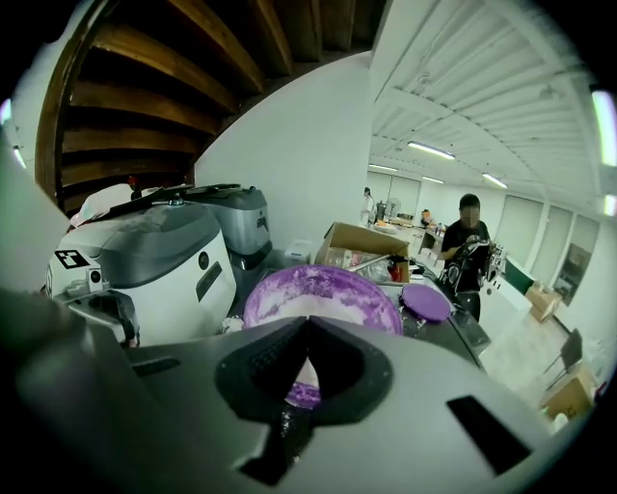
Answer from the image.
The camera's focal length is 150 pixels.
pixel (224,279) depth value - 49.0 cm.
further back: pixel (408,206) or pixel (206,279) - Pixel (408,206).
line length pixel (224,279) to pixel (417,312) - 63.2 cm.
camera depth of pixel (417,312) - 31.4 cm.
further back: pixel (236,136) or pixel (424,323) - Pixel (236,136).
distance from camera to pixel (298,115) - 97.3 cm.
